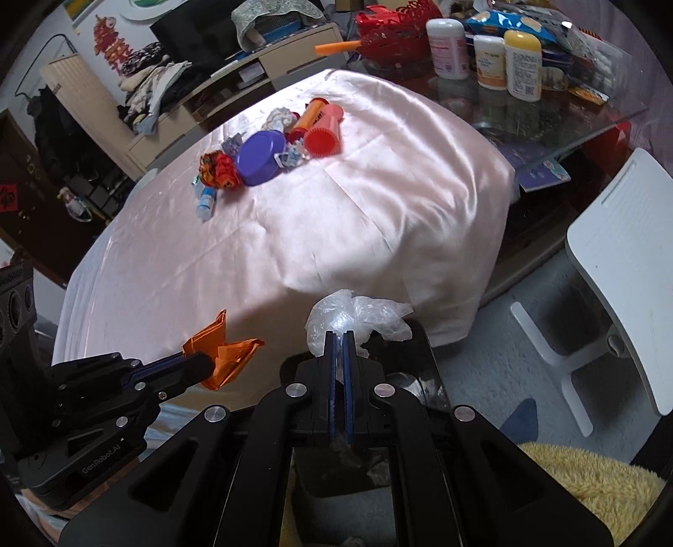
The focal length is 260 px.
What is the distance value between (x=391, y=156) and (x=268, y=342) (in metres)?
0.217

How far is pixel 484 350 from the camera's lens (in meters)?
0.453

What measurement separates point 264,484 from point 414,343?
275 millimetres

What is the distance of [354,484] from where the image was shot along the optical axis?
0.229m

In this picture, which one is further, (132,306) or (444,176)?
(132,306)

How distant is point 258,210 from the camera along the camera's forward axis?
253 mm

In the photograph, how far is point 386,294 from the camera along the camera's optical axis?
0.758 feet

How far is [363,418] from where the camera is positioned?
7.1 cm

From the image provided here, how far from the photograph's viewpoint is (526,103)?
0.735 ft

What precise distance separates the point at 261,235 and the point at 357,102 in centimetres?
24.6

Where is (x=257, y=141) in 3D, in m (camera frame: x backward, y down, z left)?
(-0.270, -0.162, 0.094)

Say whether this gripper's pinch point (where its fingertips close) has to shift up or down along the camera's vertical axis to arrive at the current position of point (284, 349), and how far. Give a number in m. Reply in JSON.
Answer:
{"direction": "down", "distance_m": 0.047}

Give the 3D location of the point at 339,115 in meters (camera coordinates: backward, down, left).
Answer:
(-0.286, -0.206, -0.004)

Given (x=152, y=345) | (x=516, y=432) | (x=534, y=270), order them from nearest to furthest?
(x=152, y=345) → (x=516, y=432) → (x=534, y=270)

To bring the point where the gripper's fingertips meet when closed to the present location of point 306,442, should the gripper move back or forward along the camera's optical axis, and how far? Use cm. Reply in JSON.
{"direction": "back", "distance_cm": 6.5}

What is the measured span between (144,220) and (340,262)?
16.97 inches

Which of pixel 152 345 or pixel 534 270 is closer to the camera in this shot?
pixel 152 345

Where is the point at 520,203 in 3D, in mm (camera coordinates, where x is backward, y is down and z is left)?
(-333, -121, -301)

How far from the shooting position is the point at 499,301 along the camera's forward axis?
486 millimetres

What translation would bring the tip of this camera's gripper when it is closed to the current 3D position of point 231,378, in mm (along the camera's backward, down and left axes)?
(-19, 29, 69)

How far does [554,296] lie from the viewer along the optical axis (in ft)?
1.422

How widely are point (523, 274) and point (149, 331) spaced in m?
0.672

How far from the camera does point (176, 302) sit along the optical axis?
0.761 ft

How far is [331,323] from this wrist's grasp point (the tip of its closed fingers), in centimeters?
1.3

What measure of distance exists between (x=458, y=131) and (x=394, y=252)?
13.7 centimetres

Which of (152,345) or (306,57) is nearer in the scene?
(152,345)

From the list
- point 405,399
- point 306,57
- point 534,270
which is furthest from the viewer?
point 306,57
